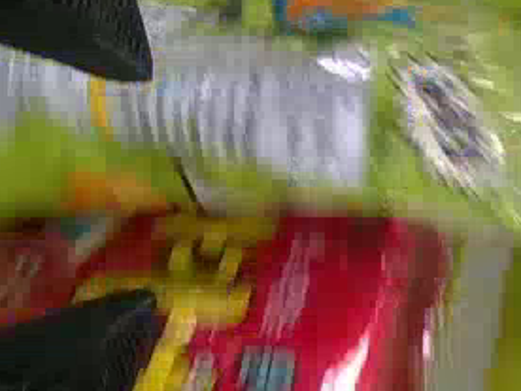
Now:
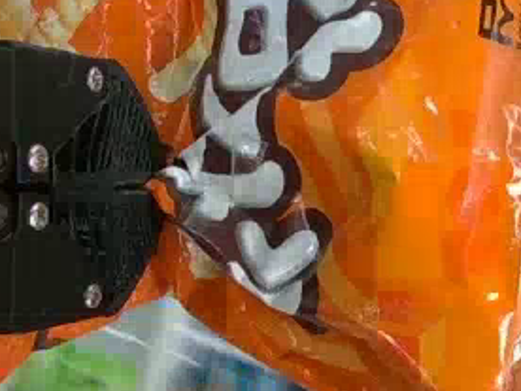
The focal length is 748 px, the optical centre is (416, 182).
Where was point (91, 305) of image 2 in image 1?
on the gripper
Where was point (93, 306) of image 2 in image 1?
on the gripper
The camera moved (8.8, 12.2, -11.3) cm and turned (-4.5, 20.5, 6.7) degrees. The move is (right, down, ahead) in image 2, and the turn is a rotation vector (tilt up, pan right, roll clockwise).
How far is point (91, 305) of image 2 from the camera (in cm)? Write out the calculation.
Match in image 1: it moves with the camera, so can't triangulate
Depth: about 14.4 cm
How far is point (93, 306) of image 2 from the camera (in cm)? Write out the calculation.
Match in image 1: it moves with the camera, so can't triangulate
Depth: about 14.5 cm
